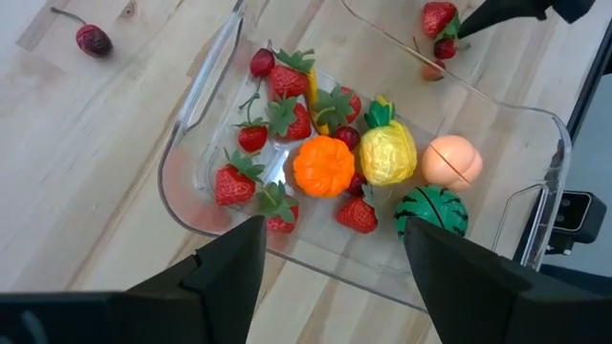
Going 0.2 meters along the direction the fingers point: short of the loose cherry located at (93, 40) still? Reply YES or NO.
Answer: NO
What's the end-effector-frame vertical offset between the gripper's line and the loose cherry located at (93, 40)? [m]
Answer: 0.072 meters up
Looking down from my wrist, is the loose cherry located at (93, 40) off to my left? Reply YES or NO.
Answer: YES
